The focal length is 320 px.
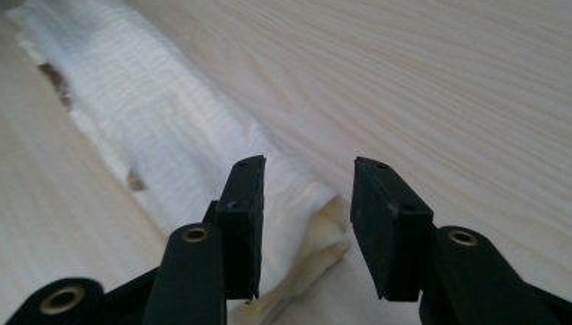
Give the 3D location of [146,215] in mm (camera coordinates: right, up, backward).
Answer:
(-71, -27, -163)

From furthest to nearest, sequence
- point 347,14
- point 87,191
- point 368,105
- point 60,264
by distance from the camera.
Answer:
point 347,14
point 368,105
point 87,191
point 60,264

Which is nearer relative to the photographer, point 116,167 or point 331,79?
point 116,167

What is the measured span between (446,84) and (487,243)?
17.0cm

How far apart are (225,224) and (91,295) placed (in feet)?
0.09

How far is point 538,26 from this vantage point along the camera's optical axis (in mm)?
240

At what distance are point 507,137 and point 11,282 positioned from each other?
0.871ft

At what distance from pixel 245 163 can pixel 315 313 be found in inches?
3.19

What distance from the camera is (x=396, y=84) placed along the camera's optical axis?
21.0cm

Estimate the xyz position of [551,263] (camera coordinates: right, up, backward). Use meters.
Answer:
(0.119, -0.045, -0.149)

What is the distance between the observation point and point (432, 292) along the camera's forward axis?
0.218ft

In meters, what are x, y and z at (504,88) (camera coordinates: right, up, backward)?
(0.138, 0.047, -0.207)

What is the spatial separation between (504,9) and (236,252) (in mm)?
289

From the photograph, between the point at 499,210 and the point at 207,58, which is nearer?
the point at 499,210

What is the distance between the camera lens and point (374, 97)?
0.670ft

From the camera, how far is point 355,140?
7.33 inches

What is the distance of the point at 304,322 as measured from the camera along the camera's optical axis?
13.7 centimetres

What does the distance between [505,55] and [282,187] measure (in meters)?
0.20

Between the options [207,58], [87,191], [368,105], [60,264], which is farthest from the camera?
[207,58]

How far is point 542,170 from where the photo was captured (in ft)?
0.57

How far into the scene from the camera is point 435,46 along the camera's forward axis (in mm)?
230

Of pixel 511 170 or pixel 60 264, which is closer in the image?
pixel 60 264

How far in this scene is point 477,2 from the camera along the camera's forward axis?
25.8 cm
